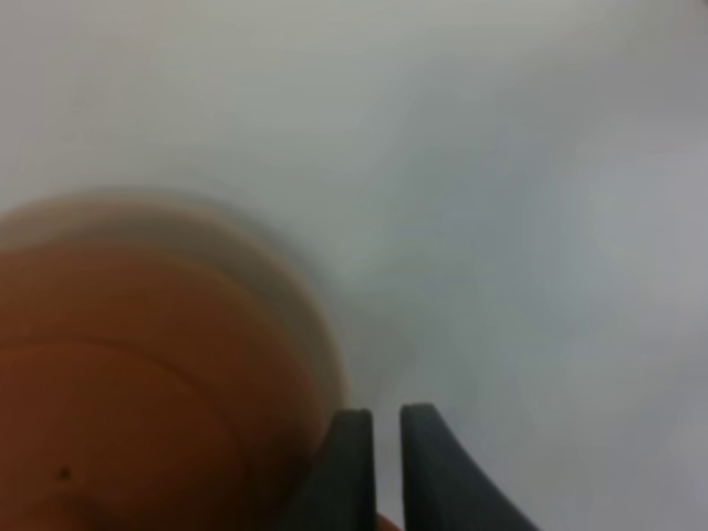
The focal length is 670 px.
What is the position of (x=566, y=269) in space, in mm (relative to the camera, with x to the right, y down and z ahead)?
(59, 1, 189)

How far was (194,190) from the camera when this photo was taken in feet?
0.560

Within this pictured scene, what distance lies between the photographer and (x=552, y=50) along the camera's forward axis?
0.188 metres

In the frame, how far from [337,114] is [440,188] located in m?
0.034

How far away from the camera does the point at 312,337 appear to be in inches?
6.87

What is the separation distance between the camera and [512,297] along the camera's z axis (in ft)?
0.608

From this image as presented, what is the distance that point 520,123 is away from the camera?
0.186 metres

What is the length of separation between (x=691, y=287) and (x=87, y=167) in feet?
0.550

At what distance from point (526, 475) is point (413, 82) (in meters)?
0.111

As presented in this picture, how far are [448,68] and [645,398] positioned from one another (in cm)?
10.8

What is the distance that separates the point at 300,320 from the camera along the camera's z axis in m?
0.174

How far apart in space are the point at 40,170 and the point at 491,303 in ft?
0.391

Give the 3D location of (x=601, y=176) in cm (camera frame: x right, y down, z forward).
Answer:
(6.9, -2.5, 19.1)

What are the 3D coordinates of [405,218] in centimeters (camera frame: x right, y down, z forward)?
(1.3, -1.3, 17.9)

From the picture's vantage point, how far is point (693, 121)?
197 mm

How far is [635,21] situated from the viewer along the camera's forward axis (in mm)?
195

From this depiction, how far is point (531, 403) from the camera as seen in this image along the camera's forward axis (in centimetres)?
18.6

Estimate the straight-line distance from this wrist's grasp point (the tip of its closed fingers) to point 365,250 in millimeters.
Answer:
66

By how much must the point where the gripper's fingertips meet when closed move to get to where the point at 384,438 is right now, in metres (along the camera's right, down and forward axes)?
(0.005, 0.015, 0.057)

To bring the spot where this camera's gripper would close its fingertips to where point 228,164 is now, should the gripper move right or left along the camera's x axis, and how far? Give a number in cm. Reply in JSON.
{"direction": "left", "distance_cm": 3.5}

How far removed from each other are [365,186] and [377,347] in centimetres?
4.3
